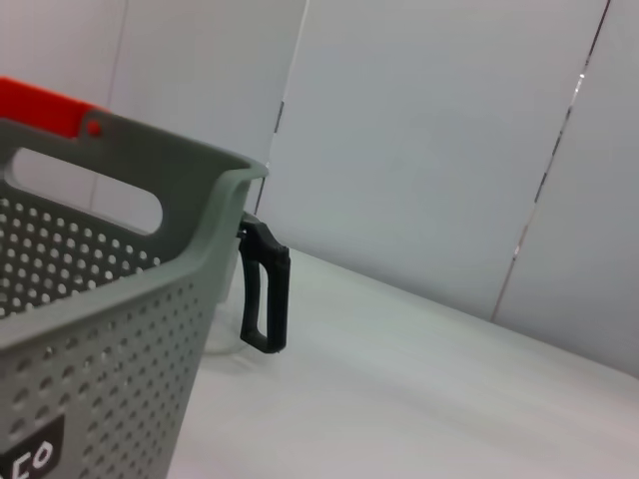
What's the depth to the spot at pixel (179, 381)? Maybe 30.2 cm.
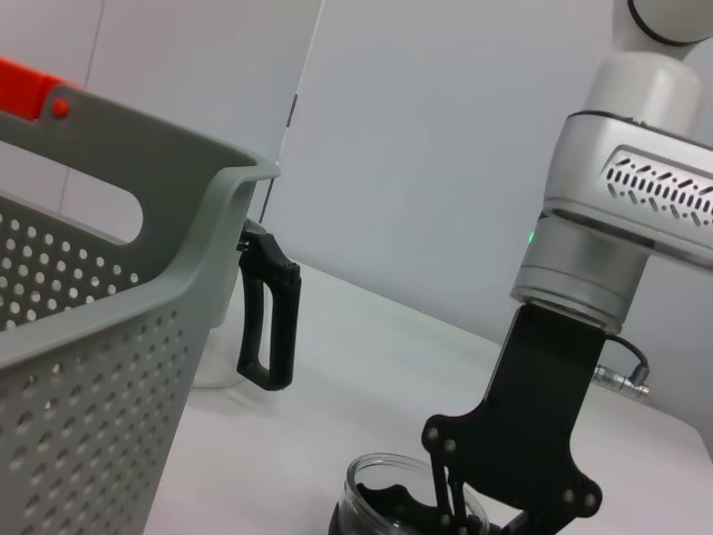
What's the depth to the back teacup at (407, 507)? Maybe 36.6 cm.
